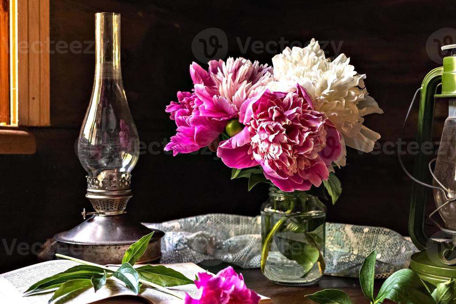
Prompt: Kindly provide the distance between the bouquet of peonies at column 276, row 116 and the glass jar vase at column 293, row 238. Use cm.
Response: 16.7 cm.

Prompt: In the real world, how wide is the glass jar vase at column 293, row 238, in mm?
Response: 71 mm.

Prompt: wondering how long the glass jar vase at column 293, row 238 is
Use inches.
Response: 4.1 in.

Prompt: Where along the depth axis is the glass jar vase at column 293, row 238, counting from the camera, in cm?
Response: 104.0 cm.

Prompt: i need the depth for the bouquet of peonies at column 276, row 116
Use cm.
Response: 93.8 cm.

